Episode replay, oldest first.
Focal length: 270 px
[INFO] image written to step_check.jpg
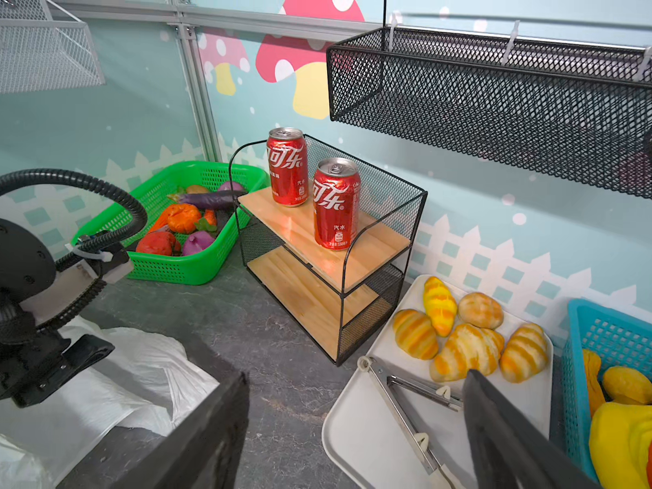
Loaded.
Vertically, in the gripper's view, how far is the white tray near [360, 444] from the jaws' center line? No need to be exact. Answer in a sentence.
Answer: In the eye-in-hand camera, the up/down gap between the gripper's aim and the white tray near [360, 444] is 31 centimeters down.
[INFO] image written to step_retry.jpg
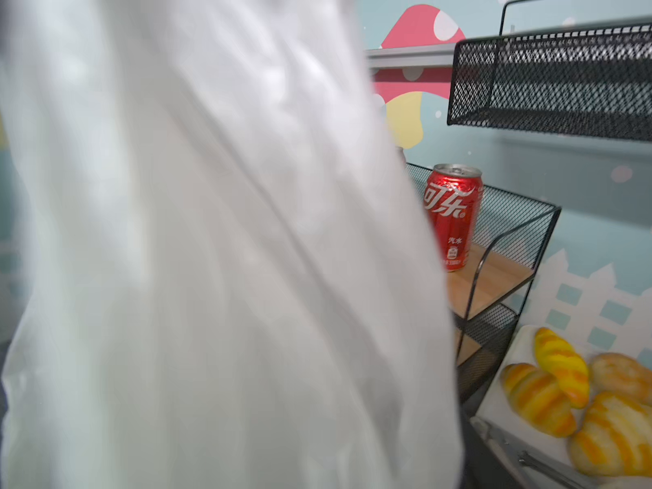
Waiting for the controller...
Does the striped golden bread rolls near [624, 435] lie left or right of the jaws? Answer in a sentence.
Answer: Aligning the TCP with the striped golden bread rolls near [624, 435] requires a shift to the right.
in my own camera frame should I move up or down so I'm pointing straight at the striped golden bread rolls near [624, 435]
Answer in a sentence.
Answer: To point straight at the striped golden bread rolls near [624, 435], the robot's hand shifts in its camera picture down.
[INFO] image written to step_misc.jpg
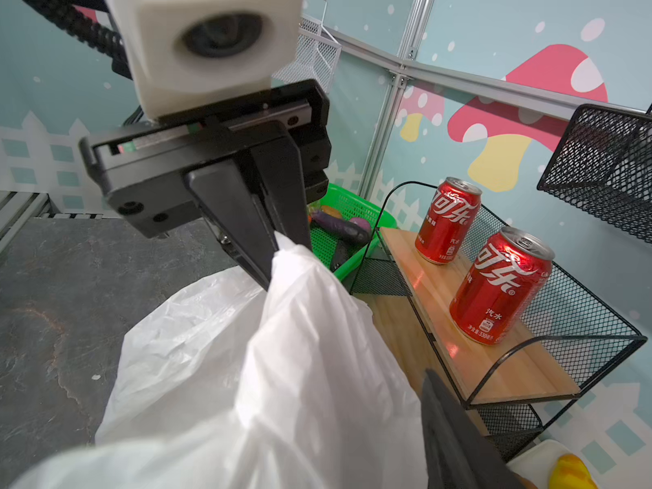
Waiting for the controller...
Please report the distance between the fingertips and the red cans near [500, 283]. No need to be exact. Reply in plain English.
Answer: Distance from the fingertips to the red cans near [500, 283]: 23 centimeters.
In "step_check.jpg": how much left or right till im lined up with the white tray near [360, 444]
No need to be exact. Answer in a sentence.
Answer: Taken left-right from the claw, the white tray near [360, 444] is located 1 centimeter to the right.
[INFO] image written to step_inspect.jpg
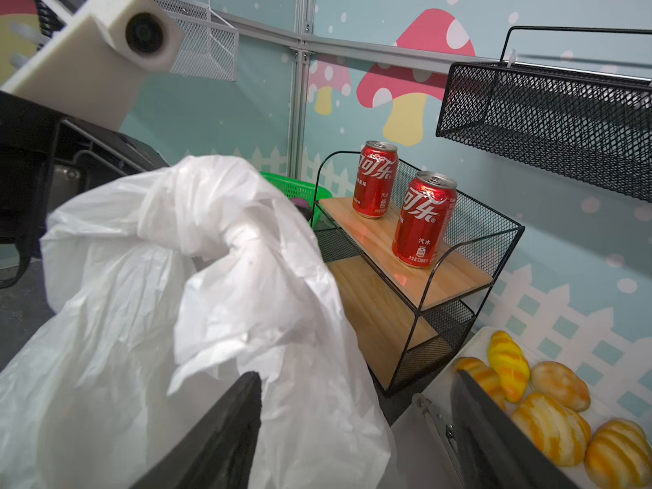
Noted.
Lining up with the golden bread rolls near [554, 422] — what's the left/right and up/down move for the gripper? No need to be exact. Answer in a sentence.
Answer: Lining the jaws up with the golden bread rolls near [554, 422] requires a translation of 27 centimeters to the right and 29 centimeters down.
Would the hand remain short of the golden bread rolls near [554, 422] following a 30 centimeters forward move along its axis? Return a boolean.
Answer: False
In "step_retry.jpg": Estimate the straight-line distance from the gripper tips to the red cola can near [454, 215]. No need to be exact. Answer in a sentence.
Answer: The gap from the gripper tips to the red cola can near [454, 215] is around 25 centimeters.
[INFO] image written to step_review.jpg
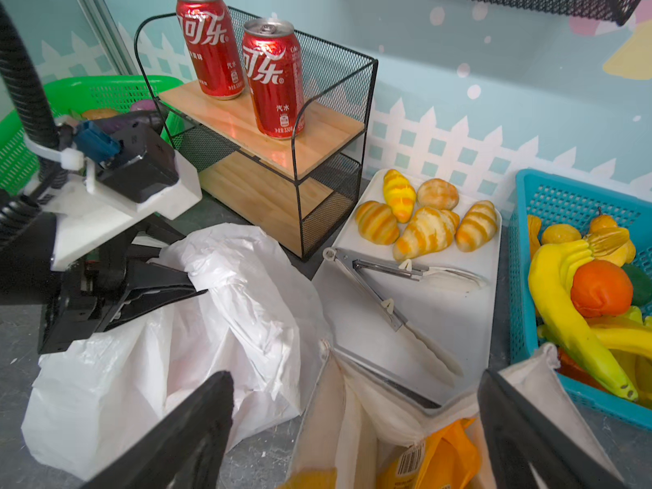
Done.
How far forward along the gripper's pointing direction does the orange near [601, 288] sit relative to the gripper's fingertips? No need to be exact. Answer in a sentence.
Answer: For the fingertips to be even with the orange near [601, 288], the arm must advance 21 centimeters.
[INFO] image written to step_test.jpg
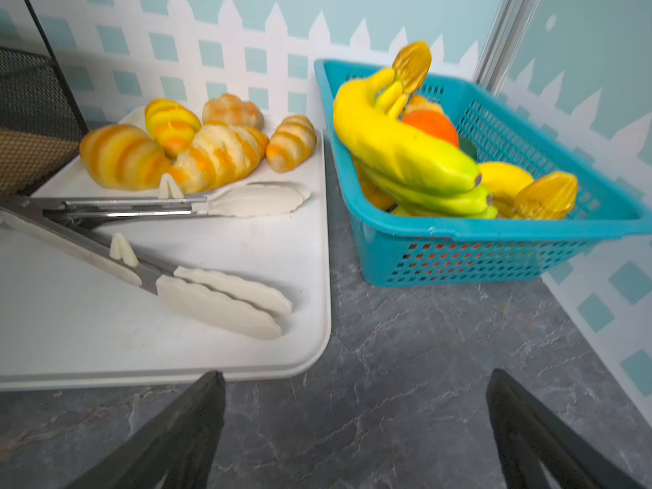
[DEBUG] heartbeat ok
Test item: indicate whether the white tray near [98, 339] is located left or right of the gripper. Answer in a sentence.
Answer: Relative to my fingers, the white tray near [98, 339] is on my left.
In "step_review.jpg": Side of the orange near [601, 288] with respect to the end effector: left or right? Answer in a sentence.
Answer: To line up with the orange near [601, 288], the gripper must shift right.
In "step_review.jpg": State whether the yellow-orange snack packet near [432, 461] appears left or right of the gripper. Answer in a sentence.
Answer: To grasp the yellow-orange snack packet near [432, 461], the jaws have to slide right.
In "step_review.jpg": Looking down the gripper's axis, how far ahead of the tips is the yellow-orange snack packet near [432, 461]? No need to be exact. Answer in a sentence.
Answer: For the fingertips to be even with the yellow-orange snack packet near [432, 461], the arm must advance 5 centimeters.
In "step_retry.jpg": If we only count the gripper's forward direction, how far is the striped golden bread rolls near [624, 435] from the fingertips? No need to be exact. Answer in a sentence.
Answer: The approach-axis offset between the TCP and the striped golden bread rolls near [624, 435] is 11 centimeters.
